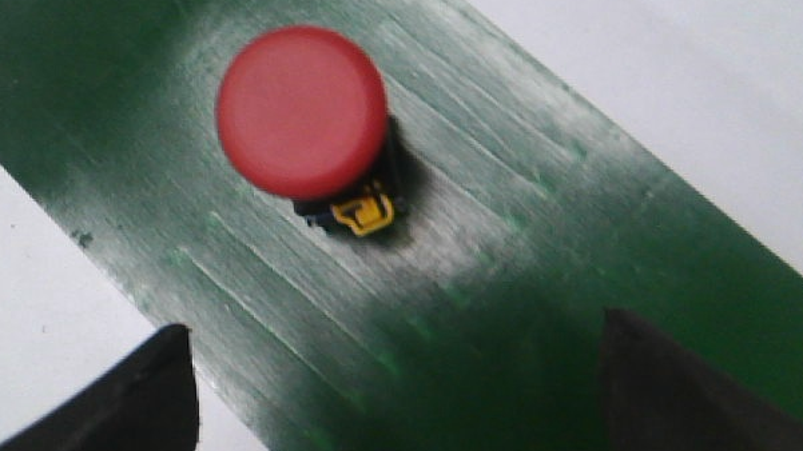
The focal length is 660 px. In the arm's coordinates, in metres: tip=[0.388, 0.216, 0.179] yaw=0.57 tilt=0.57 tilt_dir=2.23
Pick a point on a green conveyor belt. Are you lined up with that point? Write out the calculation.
Green conveyor belt: at (412, 364)
Where the gripper would land: (423, 352)
Offset right in the image ≈ -0.004 m
Offset up in the image ≈ -0.004 m
Image right, in the arm's axes = (cos(yaw), sin(yaw)) = (cos(0.57), sin(0.57)) = (0.842, 0.540)
Image up, in the arm's axes = (-sin(yaw), cos(yaw)) = (-0.540, 0.842)
Move = offset right × image right + offset up × image up = -0.004 × (0.842, 0.540) + (-0.004) × (-0.540, 0.842) = (-0.001, -0.006) m
Goal = tip + move = (0.388, 0.216) + (-0.001, -0.006) = (0.387, 0.210) m
Length of the move = √((-0.001)² + (-0.006)²) = 0.006 m
Lined up (within 0.02 m)? 0.006 < 0.02, so yes
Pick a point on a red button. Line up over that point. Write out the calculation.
Red button: at (302, 100)
Where the gripper would land: (423, 352)
Offset right in the image ≈ -0.022 m
Offset up in the image ≈ 0.055 m
Image right, in the arm's axes = (cos(yaw), sin(yaw)) = (cos(0.57), sin(0.57)) = (0.842, 0.540)
Image up, in the arm's axes = (-sin(yaw), cos(yaw)) = (-0.540, 0.842)
Move = offset right × image right + offset up × image up = -0.022 × (0.842, 0.540) + 0.055 × (-0.540, 0.842) = (-0.048, 0.034) m
Goal = tip + move = (0.388, 0.216) + (-0.048, 0.034) = (0.340, 0.250) m
Length of the move = √((-0.048)² + 0.034²) = 0.059 m
Lined up before the move (within 0.02 m)? 0.059 ≥ 0.02, so no
